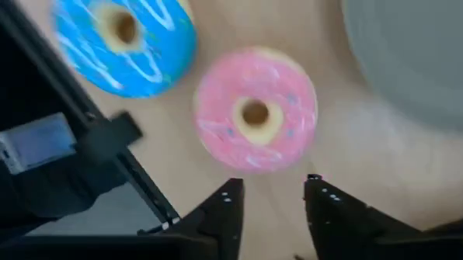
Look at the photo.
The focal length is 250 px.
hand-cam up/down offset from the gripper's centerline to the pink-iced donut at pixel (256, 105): Up by 17 mm.
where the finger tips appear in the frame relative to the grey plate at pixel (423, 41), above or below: Below.
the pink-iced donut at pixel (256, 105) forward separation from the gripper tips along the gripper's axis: 75 mm.
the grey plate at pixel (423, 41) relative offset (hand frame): Right by 100 mm, up by 59 mm and forward by 75 mm.
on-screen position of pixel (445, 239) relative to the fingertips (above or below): Below.
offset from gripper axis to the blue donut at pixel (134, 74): Left by 81 mm and up by 40 mm.
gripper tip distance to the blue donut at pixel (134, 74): 109 mm.
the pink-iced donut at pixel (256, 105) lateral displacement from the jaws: Left by 6 mm.
